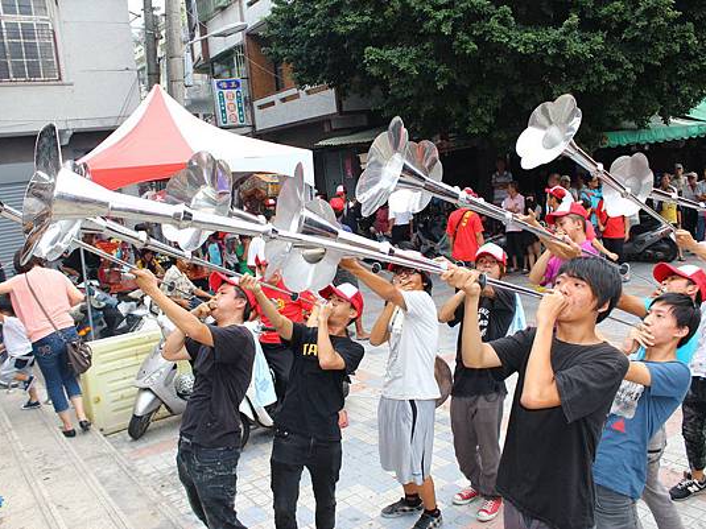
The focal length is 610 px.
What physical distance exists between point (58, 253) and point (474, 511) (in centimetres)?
308

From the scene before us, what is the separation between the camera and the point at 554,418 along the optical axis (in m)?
2.41

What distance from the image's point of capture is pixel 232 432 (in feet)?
11.1

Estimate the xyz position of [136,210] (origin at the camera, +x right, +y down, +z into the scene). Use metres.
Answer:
(-0.79, -0.20, 2.23)

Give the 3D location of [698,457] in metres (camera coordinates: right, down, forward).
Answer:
(2.27, 1.26, 4.04)

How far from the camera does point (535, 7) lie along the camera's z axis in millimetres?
11008

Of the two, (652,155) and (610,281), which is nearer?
(610,281)

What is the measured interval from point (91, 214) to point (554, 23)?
10.9 m

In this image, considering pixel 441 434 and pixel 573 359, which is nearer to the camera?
pixel 573 359

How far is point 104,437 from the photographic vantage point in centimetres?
585

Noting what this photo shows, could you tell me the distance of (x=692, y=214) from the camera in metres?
13.8

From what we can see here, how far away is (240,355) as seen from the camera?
3.36 metres

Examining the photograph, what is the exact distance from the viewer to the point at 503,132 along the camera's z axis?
38.1 ft

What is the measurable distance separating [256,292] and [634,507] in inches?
81.3

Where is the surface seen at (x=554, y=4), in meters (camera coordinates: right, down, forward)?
(3.62, -4.67, 11.04)

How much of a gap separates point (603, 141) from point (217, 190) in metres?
10.6

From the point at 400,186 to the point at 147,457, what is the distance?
3632 millimetres

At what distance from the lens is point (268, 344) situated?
5728 mm

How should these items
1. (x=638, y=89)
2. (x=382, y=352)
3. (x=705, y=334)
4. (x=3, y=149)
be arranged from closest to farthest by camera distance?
(x=705, y=334) < (x=382, y=352) < (x=638, y=89) < (x=3, y=149)

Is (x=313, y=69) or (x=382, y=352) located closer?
(x=382, y=352)

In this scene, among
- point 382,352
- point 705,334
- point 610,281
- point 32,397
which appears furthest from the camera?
point 382,352

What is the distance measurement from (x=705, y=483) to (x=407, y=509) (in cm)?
200

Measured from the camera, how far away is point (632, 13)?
1020 centimetres
